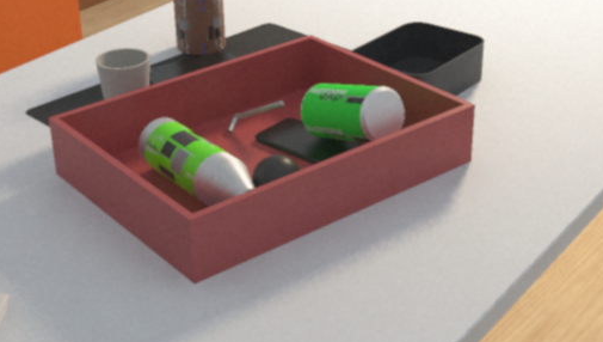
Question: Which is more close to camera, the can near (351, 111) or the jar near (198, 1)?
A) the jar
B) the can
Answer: B

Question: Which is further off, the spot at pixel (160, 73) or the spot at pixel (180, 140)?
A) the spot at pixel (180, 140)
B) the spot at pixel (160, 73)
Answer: B

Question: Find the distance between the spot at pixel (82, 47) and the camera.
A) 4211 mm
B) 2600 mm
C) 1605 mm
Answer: C

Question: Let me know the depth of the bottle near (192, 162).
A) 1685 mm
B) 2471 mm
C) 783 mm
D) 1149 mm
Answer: D

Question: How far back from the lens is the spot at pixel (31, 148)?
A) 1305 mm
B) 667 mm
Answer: A

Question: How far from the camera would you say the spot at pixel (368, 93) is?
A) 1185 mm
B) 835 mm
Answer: A

